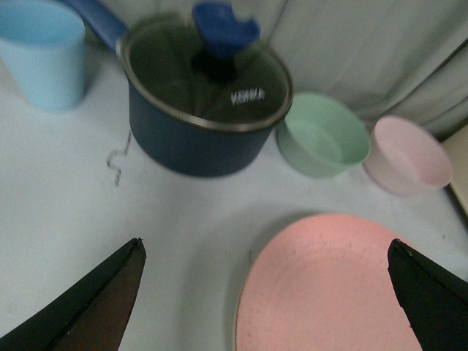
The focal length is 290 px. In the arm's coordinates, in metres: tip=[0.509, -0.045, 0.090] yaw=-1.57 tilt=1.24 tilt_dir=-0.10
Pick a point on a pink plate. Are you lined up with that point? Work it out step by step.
Pink plate: pixel (317, 292)
Where the gripper would land, going straight down: (176, 339)
Error right in the picture ≈ 0.124 m
Error up in the picture ≈ 0.046 m
Picture right, in the arm's axes = (cos(yaw), sin(yaw)) = (cos(-1.57), sin(-1.57)) = (0.001, -1.000)
Picture up, in the arm's axes = (-sin(yaw), cos(yaw)) = (1.000, 0.001)
Move = error right × picture right + error up × picture up = 0.124 × (0.001, -1.000) + 0.046 × (1.000, 0.001) = (0.046, -0.124) m
Goal = tip + move = (0.509, -0.045) + (0.046, -0.124) = (0.555, -0.169) m
Length of the move = √(0.046² + (-0.124)²) = 0.132 m
Lined up (within 0.02 m)? 0.132 ≥ 0.02, so no
